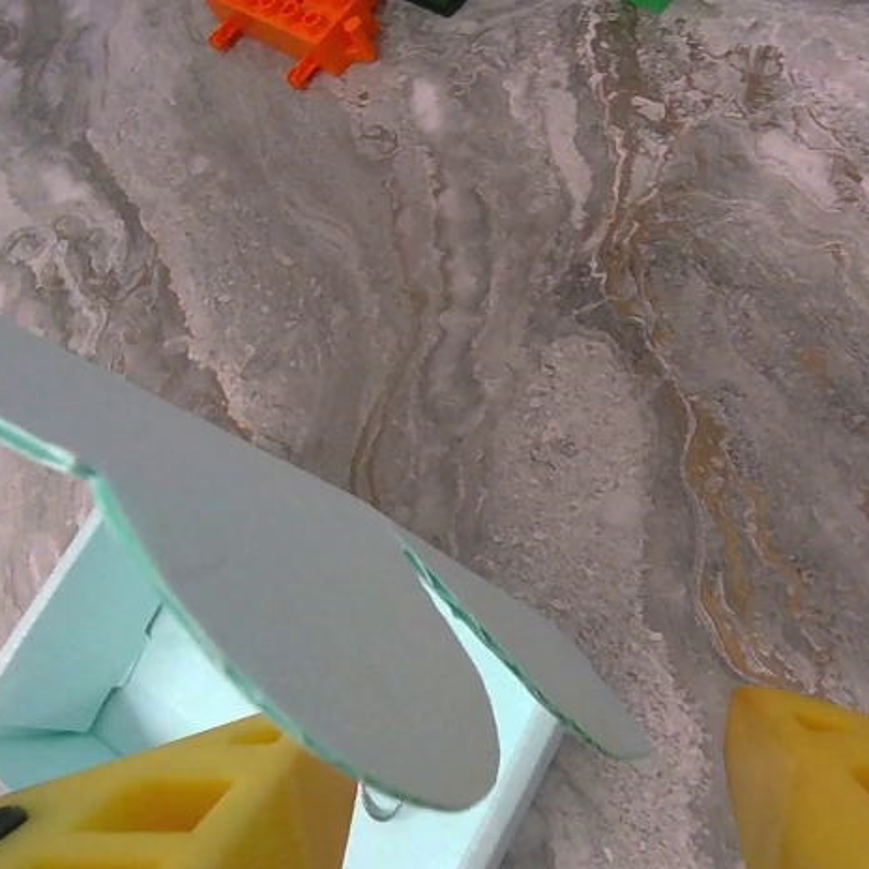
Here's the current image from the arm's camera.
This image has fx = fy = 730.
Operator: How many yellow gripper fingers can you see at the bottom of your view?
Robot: There are two yellow gripper fingers.
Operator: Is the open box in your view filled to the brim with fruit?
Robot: No, there is no fruit visible in the box.
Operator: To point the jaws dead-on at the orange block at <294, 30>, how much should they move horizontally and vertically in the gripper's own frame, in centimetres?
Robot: left by 11 / up by 10
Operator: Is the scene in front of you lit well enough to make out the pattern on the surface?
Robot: Yes, the lighting is bright enough to show the veins and swirls of the surface clearly.
